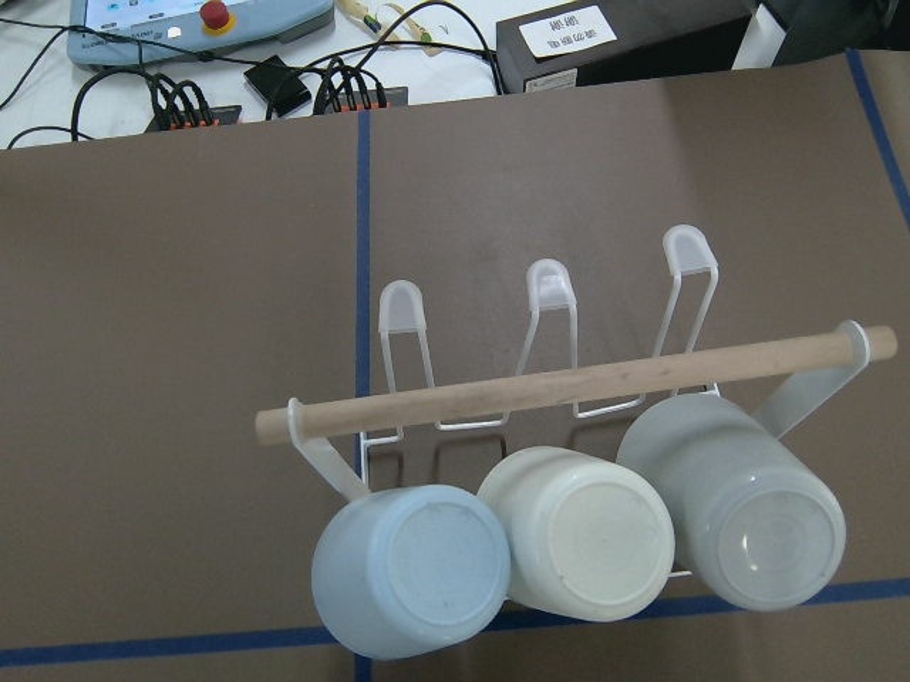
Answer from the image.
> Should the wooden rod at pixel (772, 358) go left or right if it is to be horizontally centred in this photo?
left
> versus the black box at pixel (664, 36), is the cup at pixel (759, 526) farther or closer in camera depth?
closer
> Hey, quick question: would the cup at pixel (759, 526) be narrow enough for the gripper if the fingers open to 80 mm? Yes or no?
yes
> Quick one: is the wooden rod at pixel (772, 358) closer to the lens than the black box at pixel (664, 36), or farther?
closer
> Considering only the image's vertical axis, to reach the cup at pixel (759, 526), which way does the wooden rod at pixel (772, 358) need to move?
down
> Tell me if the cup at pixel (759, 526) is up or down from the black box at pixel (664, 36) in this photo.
down
